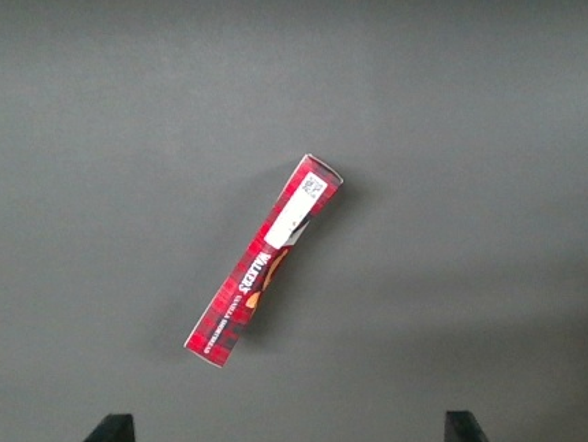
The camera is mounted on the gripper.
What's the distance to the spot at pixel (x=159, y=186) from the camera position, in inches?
Roughly 22.1 inches

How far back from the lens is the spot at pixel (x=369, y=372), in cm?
Roughly 57.6 centimeters

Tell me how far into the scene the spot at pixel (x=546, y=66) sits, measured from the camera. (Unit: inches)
Roughly 20.8 inches

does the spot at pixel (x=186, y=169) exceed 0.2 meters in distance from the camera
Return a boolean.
True

